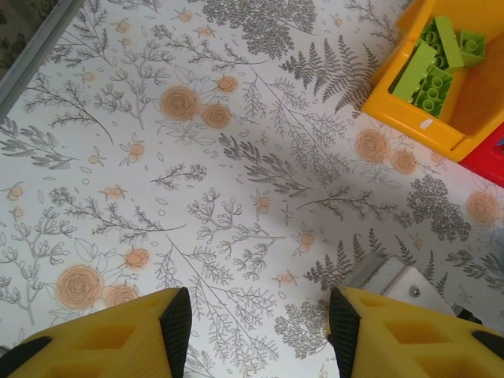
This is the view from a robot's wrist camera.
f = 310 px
| forward end effector travel left to the yellow-orange bin near 409,119 | 10 inches |
| lateral and vertical gripper move to the metal frame rail near 31,48 | 9 inches to the left / 3 inches up |
| fingers to the metal frame rail near 31,48 forward along the gripper's pointing direction | 11 inches |
